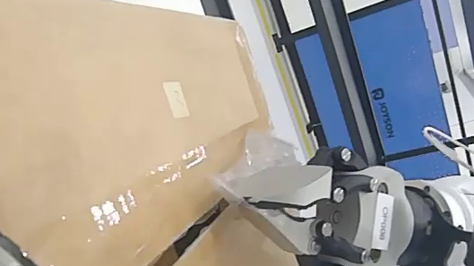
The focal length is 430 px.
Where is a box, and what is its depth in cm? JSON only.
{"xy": [89, 120], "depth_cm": 16.6}
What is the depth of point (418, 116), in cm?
310.2
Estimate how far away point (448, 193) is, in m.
0.317
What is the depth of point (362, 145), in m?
1.070
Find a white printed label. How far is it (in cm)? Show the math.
Location: (383, 209)
Edge pixels: (380, 249), (385, 193)
Size in pixels = √((385 - 380)² + (249 - 193)²) = 56 px
Real size ≈ 3.6 cm
Distance from the camera = focal length × real size / size in pixels = 430 × 3.6 / 56 = 27.6 cm
